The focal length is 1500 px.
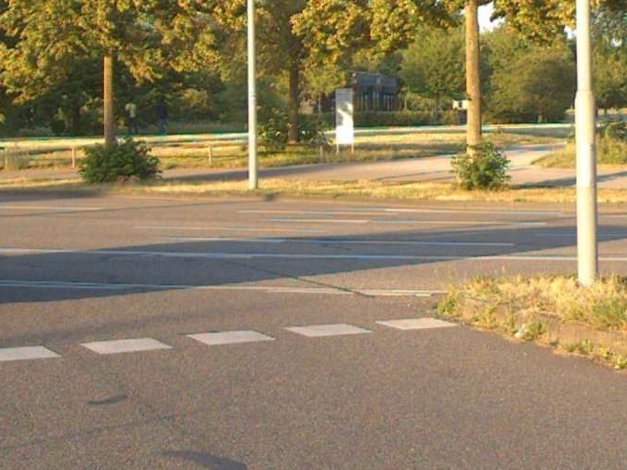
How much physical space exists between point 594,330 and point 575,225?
13.0 metres

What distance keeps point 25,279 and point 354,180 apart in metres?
21.1

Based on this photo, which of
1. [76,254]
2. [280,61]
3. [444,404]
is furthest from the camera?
[280,61]

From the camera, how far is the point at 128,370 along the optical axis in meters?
9.47

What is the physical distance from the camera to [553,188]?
31.8 meters

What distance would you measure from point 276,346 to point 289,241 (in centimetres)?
973

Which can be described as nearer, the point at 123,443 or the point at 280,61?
the point at 123,443

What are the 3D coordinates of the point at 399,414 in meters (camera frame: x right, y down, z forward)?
(0.45, 0.89, 7.93)

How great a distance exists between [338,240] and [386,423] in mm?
12479

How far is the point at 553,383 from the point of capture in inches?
340

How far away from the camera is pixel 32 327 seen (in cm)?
1124

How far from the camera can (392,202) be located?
2930cm

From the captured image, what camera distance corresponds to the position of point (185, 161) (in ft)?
151

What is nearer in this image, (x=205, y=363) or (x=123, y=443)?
(x=123, y=443)

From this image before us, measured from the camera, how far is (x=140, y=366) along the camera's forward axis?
947 cm

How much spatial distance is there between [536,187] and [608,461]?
25715 millimetres

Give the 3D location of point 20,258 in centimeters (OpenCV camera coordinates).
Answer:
(-338, 25, 1764)

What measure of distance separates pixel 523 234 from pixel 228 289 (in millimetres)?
7982

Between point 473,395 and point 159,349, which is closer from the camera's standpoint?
point 473,395

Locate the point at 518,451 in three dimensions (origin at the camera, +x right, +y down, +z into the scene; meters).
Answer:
(0.95, 0.96, 7.00)

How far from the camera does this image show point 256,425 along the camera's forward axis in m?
7.66

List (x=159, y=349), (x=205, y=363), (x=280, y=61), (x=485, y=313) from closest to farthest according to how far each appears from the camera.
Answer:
1. (x=205, y=363)
2. (x=159, y=349)
3. (x=485, y=313)
4. (x=280, y=61)

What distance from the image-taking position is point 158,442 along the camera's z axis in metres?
7.42
